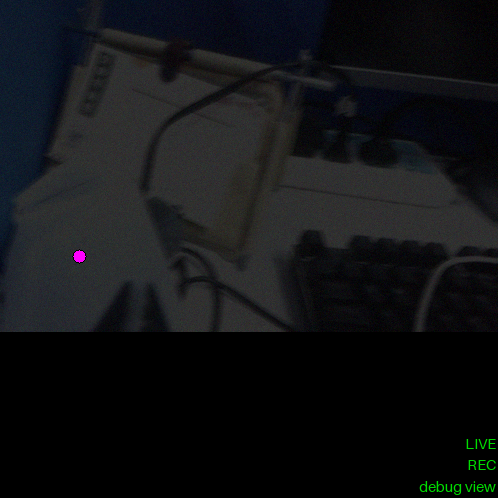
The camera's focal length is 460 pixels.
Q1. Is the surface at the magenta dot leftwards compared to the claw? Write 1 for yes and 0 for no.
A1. 1

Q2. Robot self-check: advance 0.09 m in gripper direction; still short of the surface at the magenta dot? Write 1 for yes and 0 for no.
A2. 1

